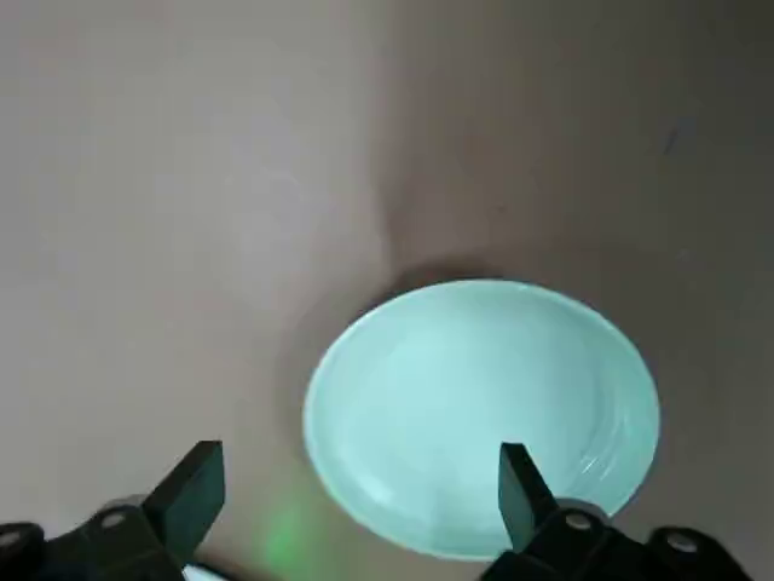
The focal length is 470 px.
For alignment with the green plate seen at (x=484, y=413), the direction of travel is right.
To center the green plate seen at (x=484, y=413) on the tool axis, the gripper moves 6.5 cm to the right and 3.8 cm down.
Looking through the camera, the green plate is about 29.0 cm away.
